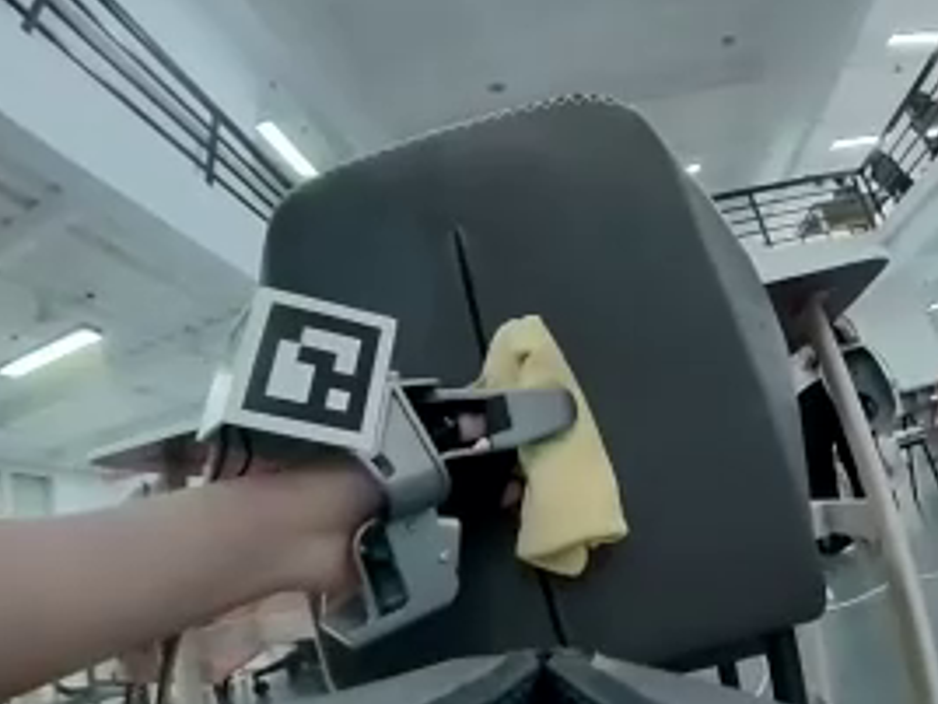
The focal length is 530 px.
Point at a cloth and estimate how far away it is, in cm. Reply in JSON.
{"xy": [568, 516], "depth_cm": 31.7}
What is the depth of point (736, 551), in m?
0.355
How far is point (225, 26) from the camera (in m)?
4.060
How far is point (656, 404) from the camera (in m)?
0.361
